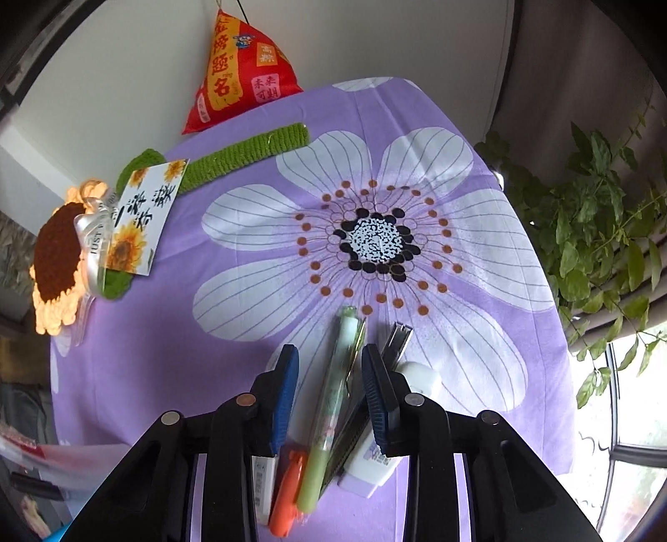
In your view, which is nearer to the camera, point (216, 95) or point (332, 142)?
point (332, 142)

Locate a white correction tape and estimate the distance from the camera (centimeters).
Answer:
[371,462], 10.3 centimeters

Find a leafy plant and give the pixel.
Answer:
(604, 233)

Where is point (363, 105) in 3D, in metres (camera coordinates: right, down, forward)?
(0.031, -0.174, 0.204)

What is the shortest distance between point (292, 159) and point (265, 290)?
112 mm

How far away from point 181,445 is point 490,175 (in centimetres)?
23.5

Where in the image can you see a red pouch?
(237, 71)

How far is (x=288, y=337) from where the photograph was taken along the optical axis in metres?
0.147

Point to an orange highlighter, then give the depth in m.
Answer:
(287, 496), 0.104 m

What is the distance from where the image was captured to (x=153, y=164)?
0.220 metres

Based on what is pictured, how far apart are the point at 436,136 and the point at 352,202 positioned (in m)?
0.101

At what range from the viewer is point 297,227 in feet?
0.556

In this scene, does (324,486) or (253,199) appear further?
(253,199)

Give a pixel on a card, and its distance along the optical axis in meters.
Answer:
[141,221], 0.173 meters

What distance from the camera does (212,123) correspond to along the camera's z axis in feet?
0.941

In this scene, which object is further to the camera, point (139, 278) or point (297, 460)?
point (139, 278)

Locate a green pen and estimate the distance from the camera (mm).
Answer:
(333, 396), 125 mm

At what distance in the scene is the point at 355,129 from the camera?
19.3cm

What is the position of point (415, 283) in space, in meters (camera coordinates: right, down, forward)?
(0.049, -0.001, 0.144)

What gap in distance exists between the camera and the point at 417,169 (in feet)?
0.551

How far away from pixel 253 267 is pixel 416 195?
121 millimetres

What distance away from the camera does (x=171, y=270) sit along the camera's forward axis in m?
0.180

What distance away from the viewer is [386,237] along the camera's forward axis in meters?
0.157
